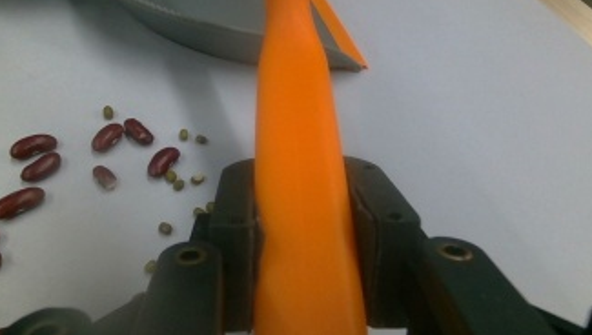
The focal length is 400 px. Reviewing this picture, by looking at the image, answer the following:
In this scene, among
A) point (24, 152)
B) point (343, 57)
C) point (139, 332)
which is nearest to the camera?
point (139, 332)

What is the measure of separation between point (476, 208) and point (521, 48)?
0.155m

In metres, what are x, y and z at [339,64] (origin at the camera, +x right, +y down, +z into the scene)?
(0.023, -0.056, 0.219)

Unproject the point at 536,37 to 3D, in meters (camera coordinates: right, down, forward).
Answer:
(0.169, -0.092, 0.294)

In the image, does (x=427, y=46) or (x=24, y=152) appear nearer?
(x=24, y=152)

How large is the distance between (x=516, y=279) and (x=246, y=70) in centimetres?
15.6

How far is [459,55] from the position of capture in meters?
0.260

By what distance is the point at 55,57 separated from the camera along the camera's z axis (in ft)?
0.611

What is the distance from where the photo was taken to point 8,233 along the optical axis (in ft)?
0.429

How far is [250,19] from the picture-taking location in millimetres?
234

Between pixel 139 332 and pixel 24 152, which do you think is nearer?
pixel 139 332

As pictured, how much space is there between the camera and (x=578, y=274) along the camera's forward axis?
176 mm

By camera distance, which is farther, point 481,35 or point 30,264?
point 481,35

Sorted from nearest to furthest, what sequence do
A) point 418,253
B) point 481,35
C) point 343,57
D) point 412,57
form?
point 418,253
point 343,57
point 412,57
point 481,35

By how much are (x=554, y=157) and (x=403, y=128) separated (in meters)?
0.082

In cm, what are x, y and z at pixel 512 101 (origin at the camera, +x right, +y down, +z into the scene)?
(12.6, -3.9, 24.2)

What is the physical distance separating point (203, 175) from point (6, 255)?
2.95 inches

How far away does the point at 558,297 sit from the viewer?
166mm

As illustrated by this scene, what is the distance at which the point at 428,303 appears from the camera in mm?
66

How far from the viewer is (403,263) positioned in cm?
7.6

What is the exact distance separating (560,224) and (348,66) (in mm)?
127

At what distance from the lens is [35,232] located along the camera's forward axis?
0.438ft
